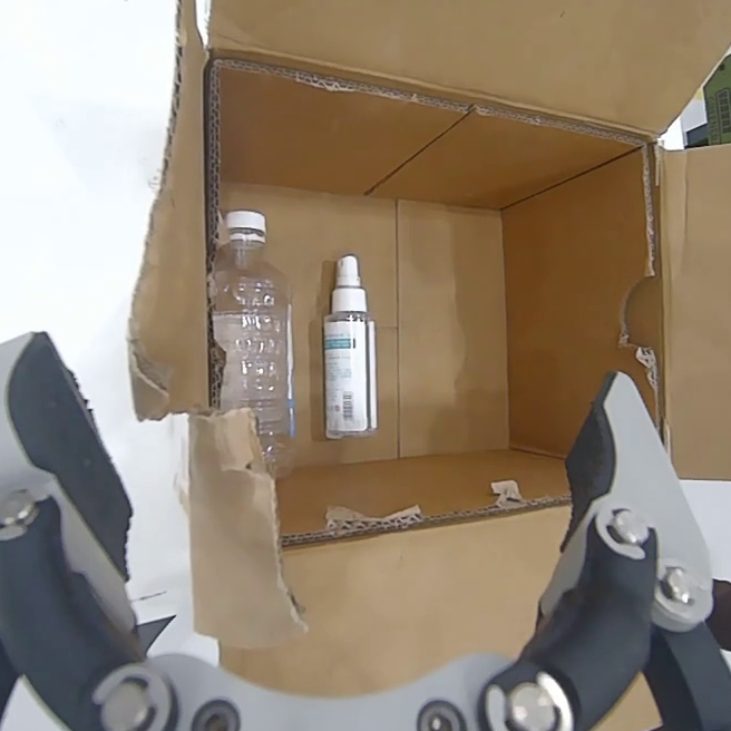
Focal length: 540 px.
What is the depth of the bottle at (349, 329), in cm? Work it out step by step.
Actual size ≈ 13.9 cm
Edge pixels: (347, 255), (352, 436)
Size in pixels = √((352 − 347)² + (436 − 255)²) = 181 px
Depth = focal length × actual size ÷ size in pixels = 540 × 13.9 ÷ 181 = 41.5 cm
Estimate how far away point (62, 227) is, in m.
0.364
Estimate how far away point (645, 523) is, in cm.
8.4
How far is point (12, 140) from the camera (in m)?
0.353
